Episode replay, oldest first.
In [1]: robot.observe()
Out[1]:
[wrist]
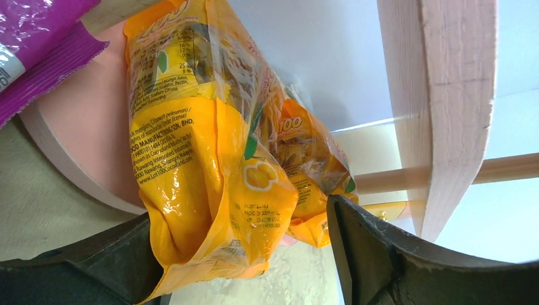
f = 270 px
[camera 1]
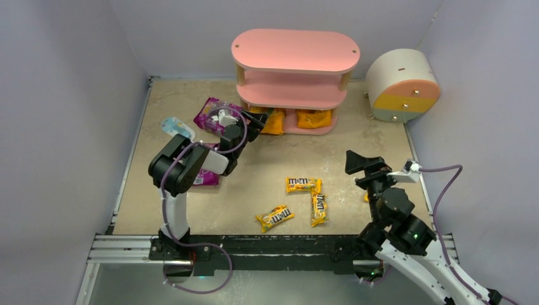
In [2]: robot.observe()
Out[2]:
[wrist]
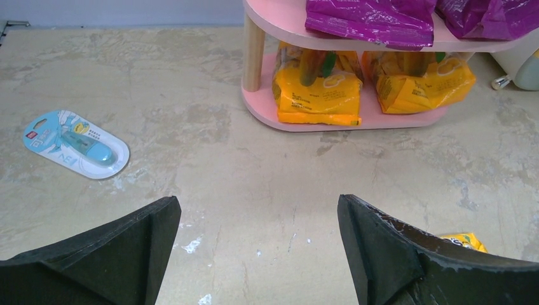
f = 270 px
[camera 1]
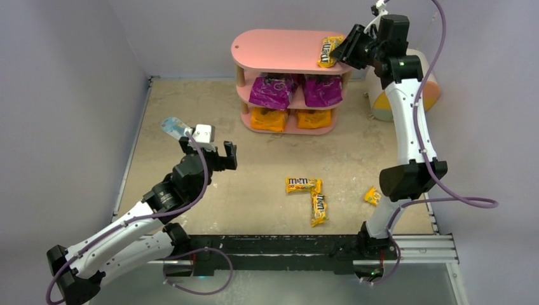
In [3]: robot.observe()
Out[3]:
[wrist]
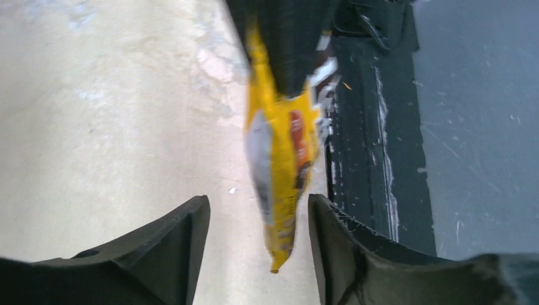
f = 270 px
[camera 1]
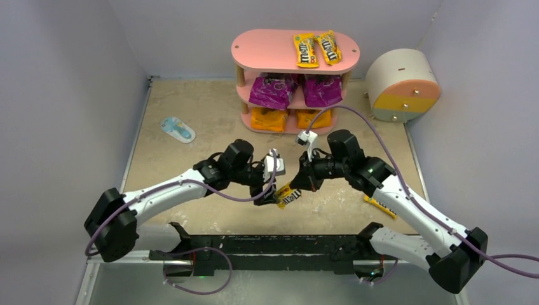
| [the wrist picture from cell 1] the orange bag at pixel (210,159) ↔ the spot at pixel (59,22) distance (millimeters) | 75 |
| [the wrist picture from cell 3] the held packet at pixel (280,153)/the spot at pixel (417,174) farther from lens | spot at pixel (417,174) |
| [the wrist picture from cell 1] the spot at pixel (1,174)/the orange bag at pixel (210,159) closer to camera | orange bag at pixel (210,159) |
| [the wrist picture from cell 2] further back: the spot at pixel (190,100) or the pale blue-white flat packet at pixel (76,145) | spot at pixel (190,100) |
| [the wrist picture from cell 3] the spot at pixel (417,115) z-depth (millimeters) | 312 |
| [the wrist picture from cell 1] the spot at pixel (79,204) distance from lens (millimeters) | 155 |
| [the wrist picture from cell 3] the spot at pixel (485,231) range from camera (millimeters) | 302 |
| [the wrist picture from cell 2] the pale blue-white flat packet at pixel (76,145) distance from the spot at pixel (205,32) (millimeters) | 334 |
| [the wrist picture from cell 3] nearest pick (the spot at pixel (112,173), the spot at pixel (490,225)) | spot at pixel (112,173) |
